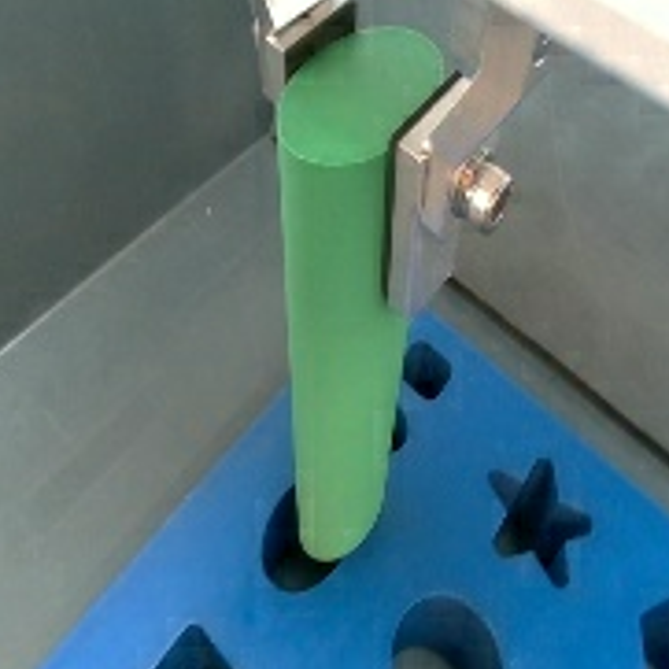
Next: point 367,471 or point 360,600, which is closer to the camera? Point 367,471.
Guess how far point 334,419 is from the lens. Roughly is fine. 162 mm.
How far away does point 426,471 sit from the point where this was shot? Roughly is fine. 254 mm.
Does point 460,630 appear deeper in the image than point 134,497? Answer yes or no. No.
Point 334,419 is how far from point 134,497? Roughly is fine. 170 mm.
